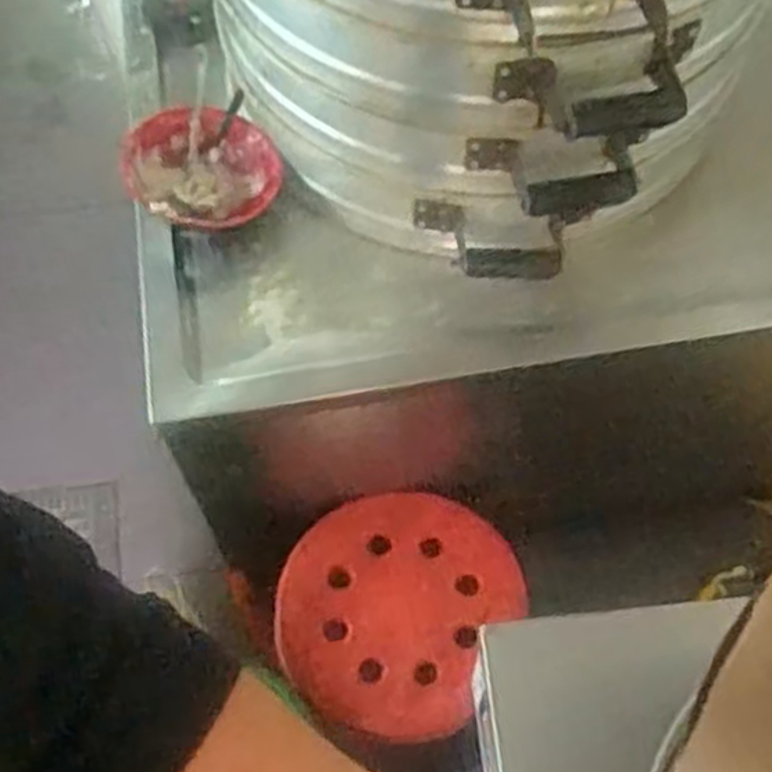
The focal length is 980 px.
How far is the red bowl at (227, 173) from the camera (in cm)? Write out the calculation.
Edge pixels: (119, 168), (285, 168)
True size ~ 18.4 cm
Apparent size = 285 - 119 = 166 px
Depth = focal length * true size / apparent size = 980 * 18.4 / 166 = 108.6 cm
